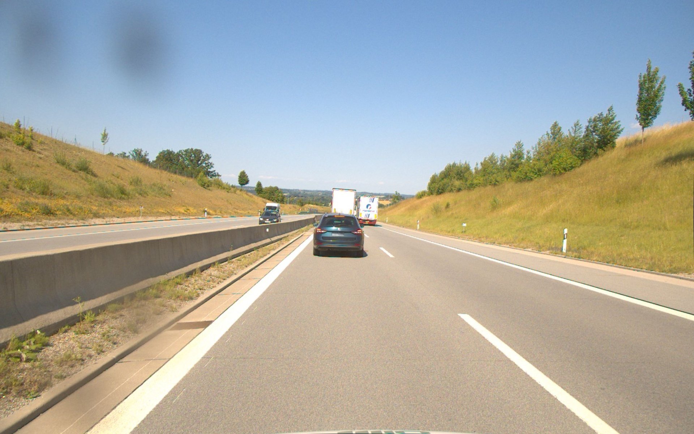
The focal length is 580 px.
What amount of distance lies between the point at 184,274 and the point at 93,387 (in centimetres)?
667

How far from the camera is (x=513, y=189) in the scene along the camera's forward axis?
66.1 metres

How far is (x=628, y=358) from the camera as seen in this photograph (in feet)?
20.9

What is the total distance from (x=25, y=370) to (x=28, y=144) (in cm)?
5685

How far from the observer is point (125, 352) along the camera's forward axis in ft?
20.9

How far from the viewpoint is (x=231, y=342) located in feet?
23.0

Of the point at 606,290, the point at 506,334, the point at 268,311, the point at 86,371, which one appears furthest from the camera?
the point at 606,290

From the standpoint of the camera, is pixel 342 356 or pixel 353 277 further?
pixel 353 277

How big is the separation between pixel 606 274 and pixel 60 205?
37.4 metres

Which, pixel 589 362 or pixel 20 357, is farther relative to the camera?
pixel 589 362

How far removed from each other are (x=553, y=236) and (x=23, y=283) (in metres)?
29.4

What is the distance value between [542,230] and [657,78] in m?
22.3

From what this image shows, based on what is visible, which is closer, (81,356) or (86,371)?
(86,371)

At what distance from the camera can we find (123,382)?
5.37 meters

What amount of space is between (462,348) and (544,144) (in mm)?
63781

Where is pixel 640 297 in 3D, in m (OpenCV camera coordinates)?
(5.68, 1.58, 11.51)

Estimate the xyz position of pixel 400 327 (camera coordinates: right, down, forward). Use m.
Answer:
(0.64, 1.46, 7.83)

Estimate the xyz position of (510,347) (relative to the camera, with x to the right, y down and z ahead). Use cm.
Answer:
(186, 150, 685)

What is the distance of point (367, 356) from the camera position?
6.37 meters

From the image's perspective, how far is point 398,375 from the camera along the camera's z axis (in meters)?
5.63

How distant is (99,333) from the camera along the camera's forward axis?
688 centimetres

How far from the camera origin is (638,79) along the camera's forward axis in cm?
4861

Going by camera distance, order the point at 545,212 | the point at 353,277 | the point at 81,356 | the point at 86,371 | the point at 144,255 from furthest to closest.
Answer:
the point at 545,212
the point at 353,277
the point at 144,255
the point at 81,356
the point at 86,371
